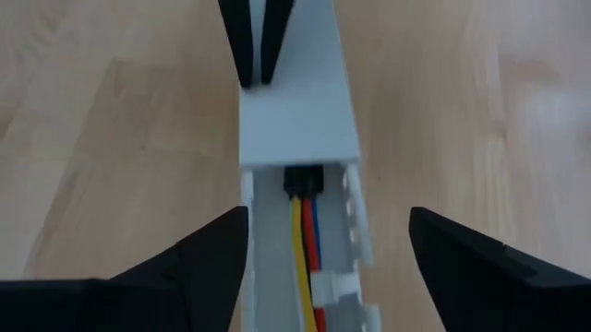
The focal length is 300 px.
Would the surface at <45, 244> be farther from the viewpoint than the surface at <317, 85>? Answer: yes
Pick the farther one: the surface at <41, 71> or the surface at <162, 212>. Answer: the surface at <41, 71>
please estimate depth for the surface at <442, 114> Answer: about 19.0 centimeters
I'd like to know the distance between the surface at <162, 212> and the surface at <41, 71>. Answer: about 12.8 centimeters
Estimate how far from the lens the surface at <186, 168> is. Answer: about 17.3 centimeters
